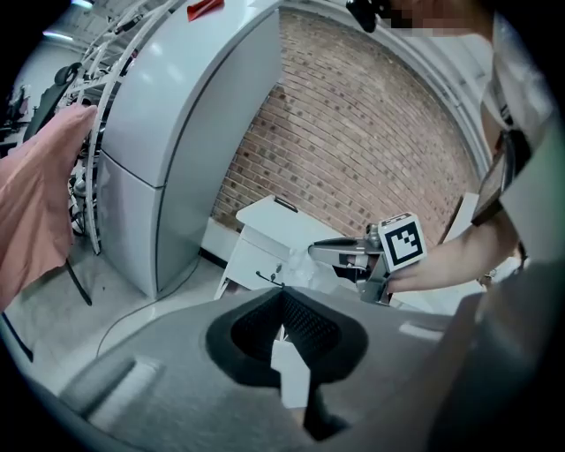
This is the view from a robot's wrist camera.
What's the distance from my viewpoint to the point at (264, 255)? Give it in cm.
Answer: 43.9 cm
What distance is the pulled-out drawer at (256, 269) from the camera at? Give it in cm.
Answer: 45.9 cm
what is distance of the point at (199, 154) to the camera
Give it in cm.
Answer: 46.4 cm
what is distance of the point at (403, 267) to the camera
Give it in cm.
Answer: 15.1 cm
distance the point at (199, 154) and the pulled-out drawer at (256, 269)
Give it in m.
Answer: 0.523 m
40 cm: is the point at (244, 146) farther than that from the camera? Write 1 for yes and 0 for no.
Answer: 1
